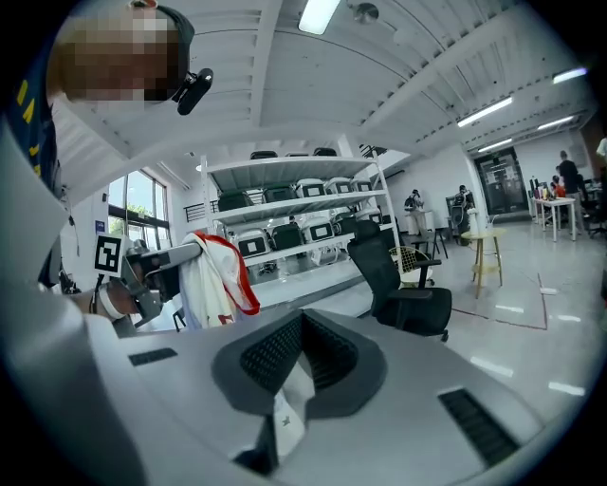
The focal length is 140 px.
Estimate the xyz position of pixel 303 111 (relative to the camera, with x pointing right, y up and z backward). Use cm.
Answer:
(-0.6, 189.5, -168.2)

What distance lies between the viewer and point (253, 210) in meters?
1.151

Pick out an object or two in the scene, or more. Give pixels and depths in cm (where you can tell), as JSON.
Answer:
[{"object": "stool", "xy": [484, 252]}, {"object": "garment", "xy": [213, 275], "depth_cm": 21.7}]

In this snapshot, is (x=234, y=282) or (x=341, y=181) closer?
(x=234, y=282)

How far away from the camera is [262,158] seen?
1313 mm

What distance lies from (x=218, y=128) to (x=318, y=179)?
158.9 cm

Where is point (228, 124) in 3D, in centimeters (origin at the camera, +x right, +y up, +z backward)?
(-104.7, 159.3, -151.2)

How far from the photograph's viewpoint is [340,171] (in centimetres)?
165.5

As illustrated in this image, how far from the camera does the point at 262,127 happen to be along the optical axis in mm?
1670

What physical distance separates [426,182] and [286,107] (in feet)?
13.042

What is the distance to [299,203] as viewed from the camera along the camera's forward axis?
126.8 centimetres

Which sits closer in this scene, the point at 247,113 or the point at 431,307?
the point at 431,307

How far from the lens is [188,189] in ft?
15.993

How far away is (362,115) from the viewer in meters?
1.887

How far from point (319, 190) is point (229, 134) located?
1507mm

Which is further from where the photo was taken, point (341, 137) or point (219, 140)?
point (341, 137)

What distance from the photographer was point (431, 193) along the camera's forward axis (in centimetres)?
308.2

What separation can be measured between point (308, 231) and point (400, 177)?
426.5 centimetres
